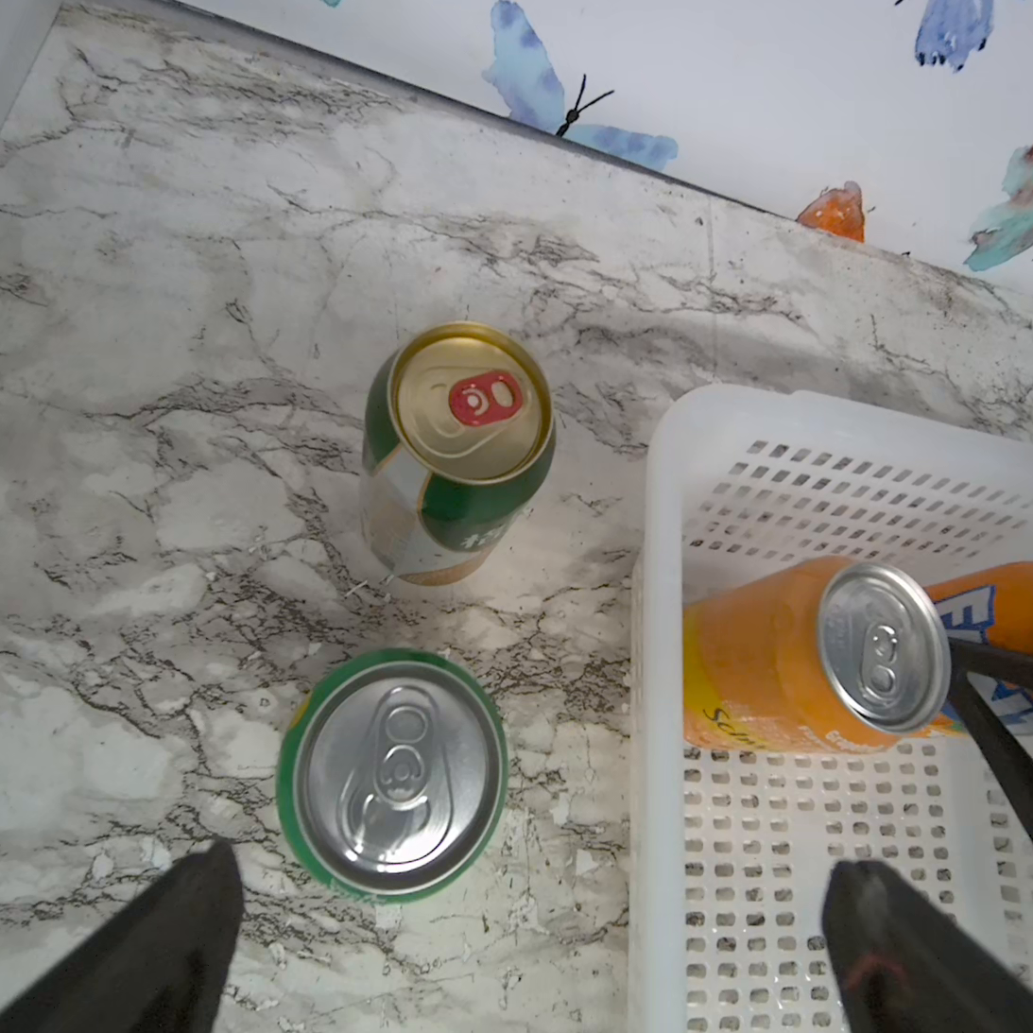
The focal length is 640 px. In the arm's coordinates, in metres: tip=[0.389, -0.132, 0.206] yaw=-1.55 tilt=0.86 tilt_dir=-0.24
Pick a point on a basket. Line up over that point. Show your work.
Basket: pixel (783, 478)
Where the gripper would land: (444, 841)
Offset right in the image ~ 0.146 m
Offset up in the image ~ 0.127 m
Image right, in the arm's axes = (cos(yaw), sin(yaw)) = (cos(-1.55), sin(-1.55)) = (0.021, -1.000)
Image up, in the arm's axes = (-sin(yaw), cos(yaw)) = (1.000, 0.021)
Move = offset right * image right + offset up * image up = 0.146 * (0.021, -1.000) + 0.127 * (1.000, 0.021) = (0.130, -0.143) m
New position = tip + move = (0.389, -0.132) + (0.130, -0.143) = (0.519, -0.275) m
Length of the move = sqrt(0.130**2 + (-0.143)**2) = 0.193 m
Lined up already (within 0.02 m)? 0.193 >= 0.02, so no
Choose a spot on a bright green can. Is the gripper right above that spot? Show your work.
Bright green can: pixel (461, 404)
Where the gripper would land: (444, 841)
Offset right in the image ~ -0.001 m
Offset up in the image ~ 0.118 m
Image right, in the arm's axes = (cos(yaw), sin(yaw)) = (cos(-1.55), sin(-1.55)) = (0.021, -1.000)
Image up, in the arm's axes = (-sin(yaw), cos(yaw)) = (1.000, 0.021)
Move = offset right * image right + offset up * image up = -0.001 * (0.021, -1.000) + 0.118 * (1.000, 0.021) = (0.118, 0.003) m
New position = tip + move = (0.389, -0.132) + (0.118, 0.003) = (0.507, -0.129) m
Length of the move = sqrt(0.118**2 + 0.003**2) = 0.118 m
Lined up (within 0.02 m)? 0.118 >= 0.02, so no
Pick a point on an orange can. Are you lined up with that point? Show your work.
Orange can: pixel (815, 651)
Where the gripper would land: (444, 841)
Offset right in the image ~ 0.114 m
Offset up in the image ~ 0.050 m
Image right, in the arm's axes = (cos(yaw), sin(yaw)) = (cos(-1.55), sin(-1.55)) = (0.021, -1.000)
Image up, in the arm's axes = (-sin(yaw), cos(yaw)) = (1.000, 0.021)
Move = offset right * image right + offset up * image up = 0.114 * (0.021, -1.000) + 0.050 * (1.000, 0.021) = (0.052, -0.113) m
New position = tip + move = (0.389, -0.132) + (0.052, -0.113) = (0.441, -0.245) m
Length of the move = sqrt(0.052**2 + (-0.113)**2) = 0.124 m
Lined up (within 0.02 m)? 0.124 >= 0.02, so no
